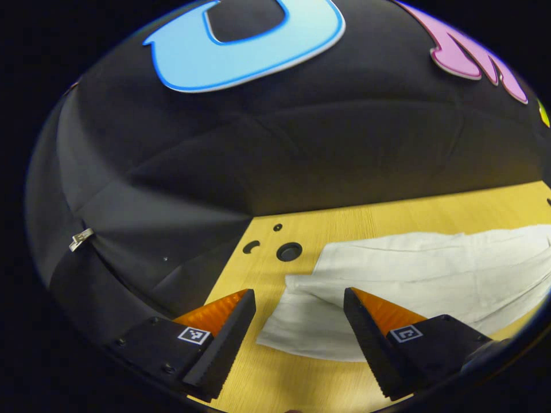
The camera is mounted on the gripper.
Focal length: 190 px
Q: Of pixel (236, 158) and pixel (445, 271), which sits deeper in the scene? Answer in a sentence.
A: Pixel (236, 158) sits farther back.
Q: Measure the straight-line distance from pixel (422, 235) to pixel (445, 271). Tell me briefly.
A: Estimated: 9.5 centimeters.
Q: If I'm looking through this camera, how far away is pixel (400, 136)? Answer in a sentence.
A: The camera is 22.2 centimeters from pixel (400, 136).
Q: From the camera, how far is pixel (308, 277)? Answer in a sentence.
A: It's about 26.6 centimeters away.
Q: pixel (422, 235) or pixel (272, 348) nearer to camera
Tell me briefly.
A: Pixel (272, 348).
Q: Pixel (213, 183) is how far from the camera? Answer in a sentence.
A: The camera is 39.0 centimeters from pixel (213, 183).
